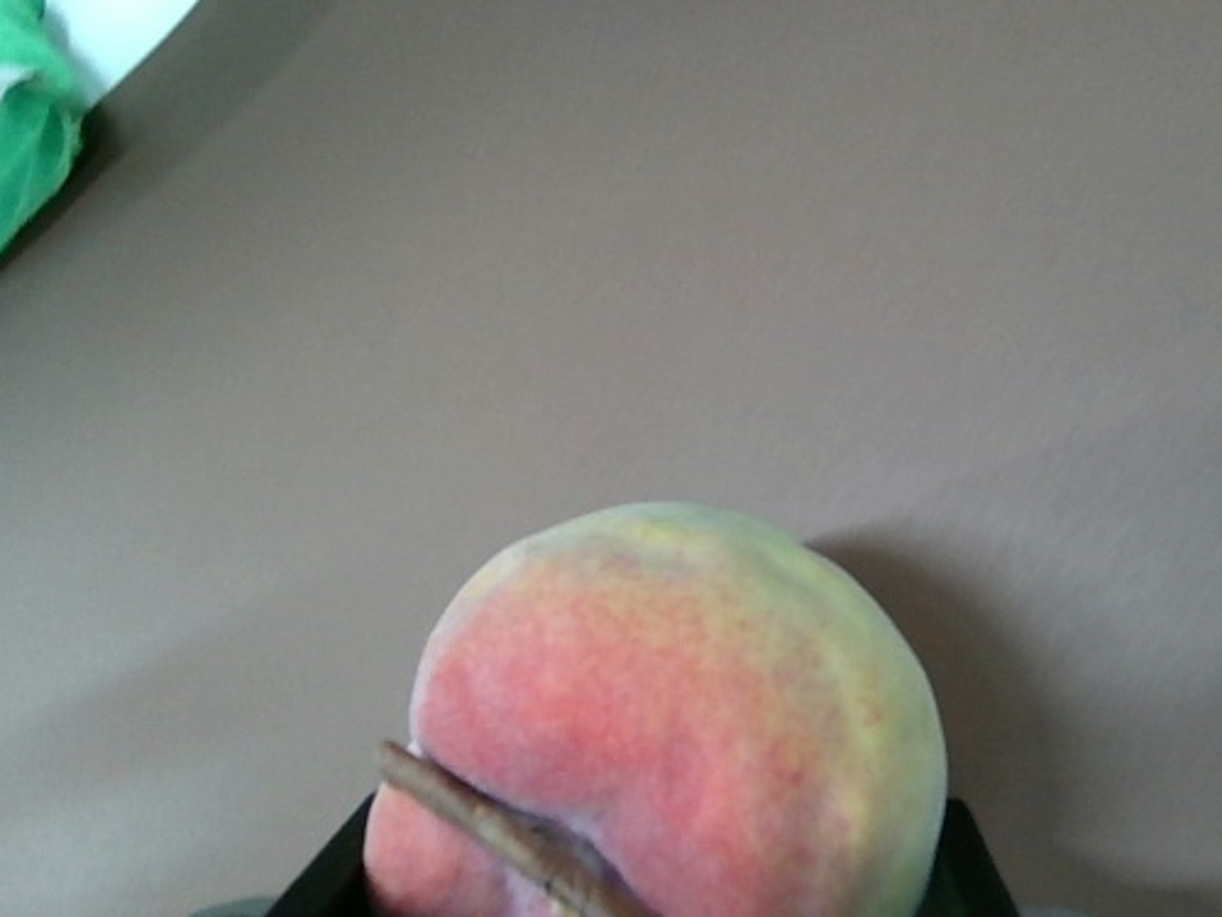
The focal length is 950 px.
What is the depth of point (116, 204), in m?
0.32
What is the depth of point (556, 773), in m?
0.11
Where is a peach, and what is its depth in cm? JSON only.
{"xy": [685, 717], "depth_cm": 11.3}
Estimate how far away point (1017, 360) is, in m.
0.17
